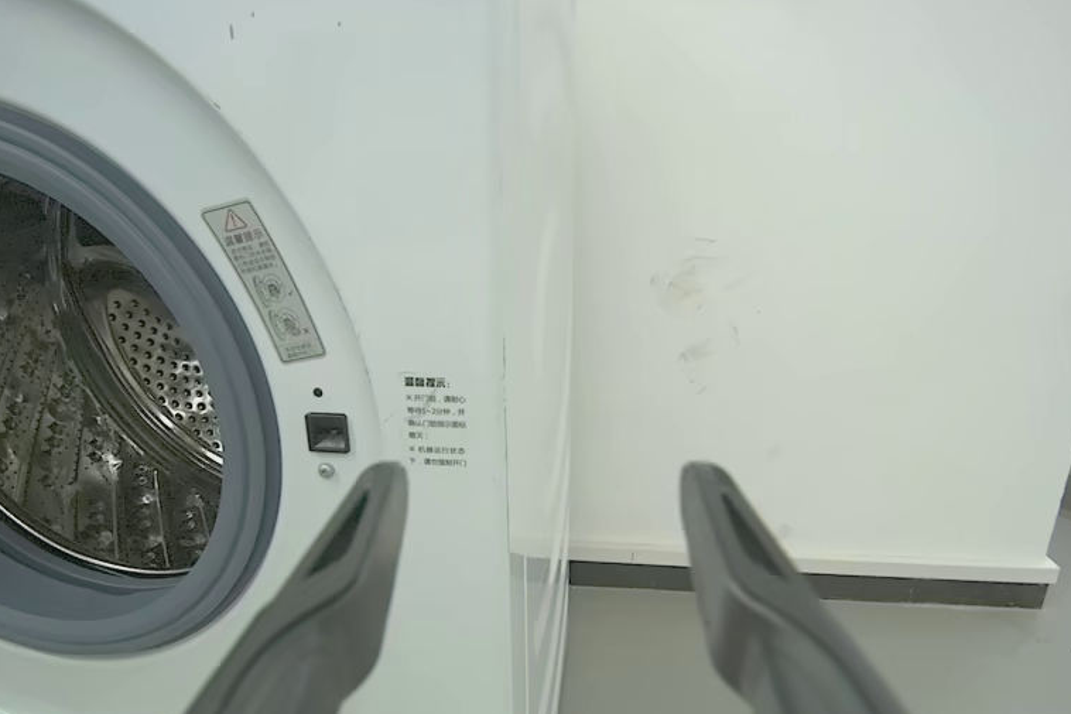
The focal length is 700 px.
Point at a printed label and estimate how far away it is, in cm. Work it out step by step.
Pixel: (440, 424)
Opposite edges: (435, 468), (438, 376)
Size in the image = √((438 - 435)² + (468 - 376)²) = 92 px
Real size ≈ 4.7 cm
Distance = focal length × real size / size in the image = 700 × 4.7 / 92 = 35.8 cm
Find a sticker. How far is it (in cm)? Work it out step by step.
Pixel: (232, 219)
Opposite edges: (224, 205), (309, 358)
Size in the image = √((309 - 224)² + (358 - 205)²) = 175 px
Real size ≈ 8.3 cm
Distance = focal length × real size / size in the image = 700 × 8.3 / 175 = 33.2 cm
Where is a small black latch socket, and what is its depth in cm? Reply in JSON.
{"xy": [327, 424], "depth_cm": 37.3}
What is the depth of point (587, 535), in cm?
106.1
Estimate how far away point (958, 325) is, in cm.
86.8
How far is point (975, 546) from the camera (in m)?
0.965
